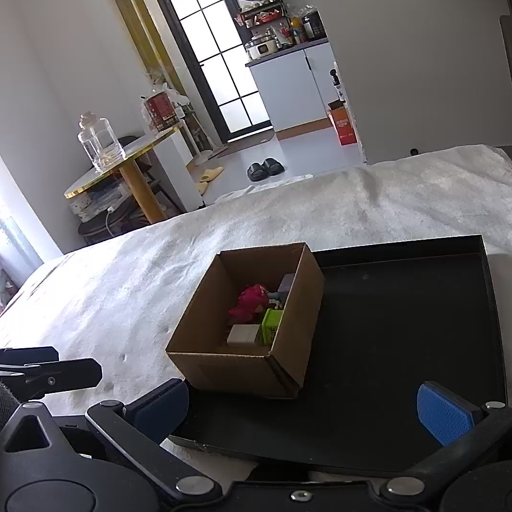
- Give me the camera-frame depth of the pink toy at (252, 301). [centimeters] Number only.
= 48.5
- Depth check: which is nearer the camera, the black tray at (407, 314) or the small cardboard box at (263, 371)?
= small cardboard box
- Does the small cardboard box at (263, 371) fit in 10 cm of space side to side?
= Nope
